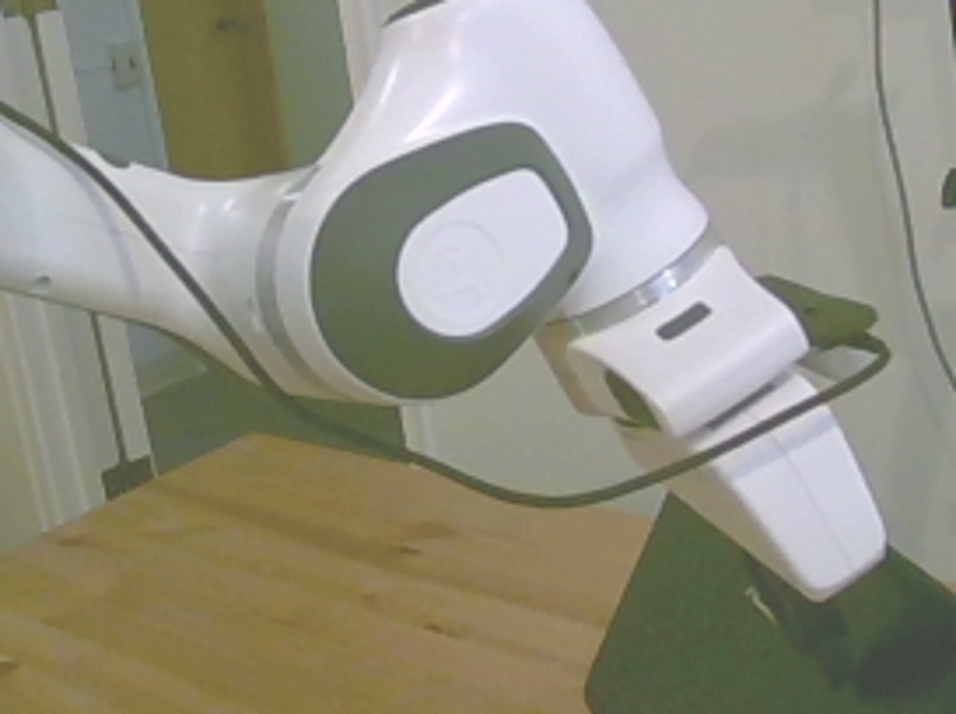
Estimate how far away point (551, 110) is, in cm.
50.3
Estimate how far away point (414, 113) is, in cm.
48.8
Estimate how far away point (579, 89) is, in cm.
50.6
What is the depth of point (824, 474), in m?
0.49
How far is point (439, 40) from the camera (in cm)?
49.7
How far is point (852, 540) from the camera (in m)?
0.49
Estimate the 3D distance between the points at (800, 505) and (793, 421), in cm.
3.0
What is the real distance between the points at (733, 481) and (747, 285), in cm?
7.8
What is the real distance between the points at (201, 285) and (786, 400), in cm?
23.3
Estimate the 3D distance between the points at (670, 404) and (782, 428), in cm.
4.1
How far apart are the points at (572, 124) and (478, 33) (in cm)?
4.8
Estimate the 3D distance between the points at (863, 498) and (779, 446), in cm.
3.7
